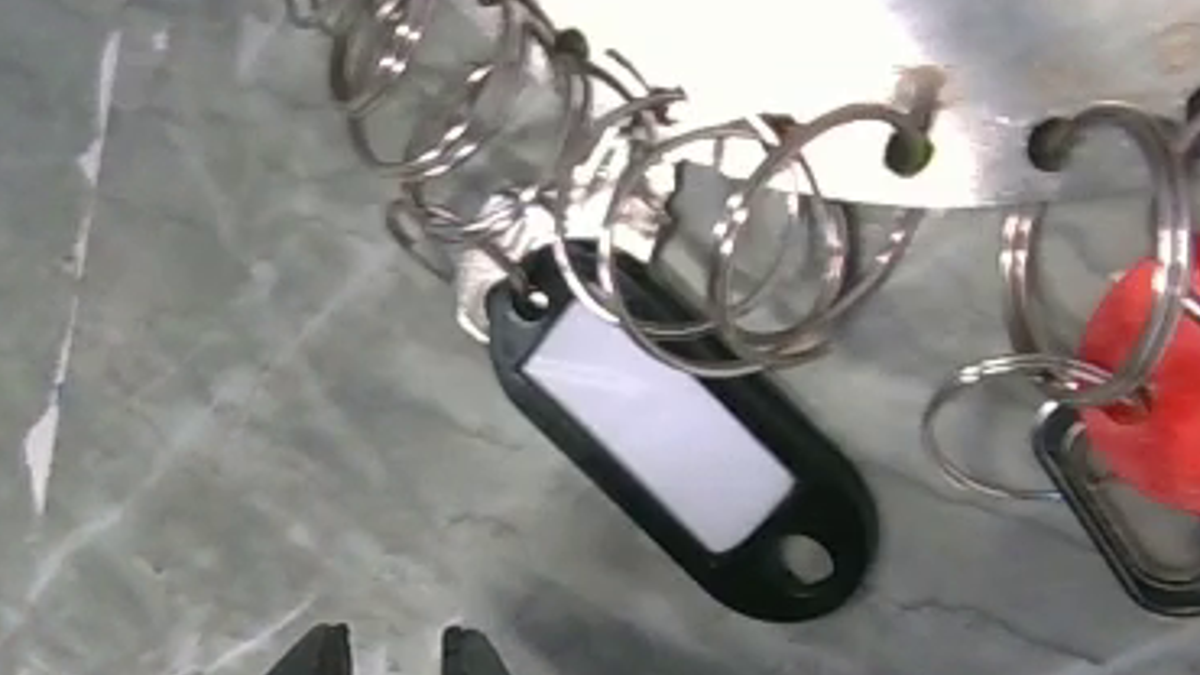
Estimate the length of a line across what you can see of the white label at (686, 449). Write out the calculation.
True span ≈ 3.1 cm
Edges: (555, 325), (762, 521)
Apparent span = sqrt((762 - 555)^2 + (521 - 325)^2) = 285 px
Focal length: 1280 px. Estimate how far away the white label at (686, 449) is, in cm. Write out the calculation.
Depth = focal length * true span / apparent span = 1280 * 3.1 / 285 = 13.9 cm
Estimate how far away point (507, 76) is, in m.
0.132
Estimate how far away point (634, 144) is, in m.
0.126
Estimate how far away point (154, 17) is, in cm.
15.9
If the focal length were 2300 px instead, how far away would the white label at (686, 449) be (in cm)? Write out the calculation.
Depth = focal length * true span / apparent span = 2300 * 3.1 / 285 = 25.0 cm
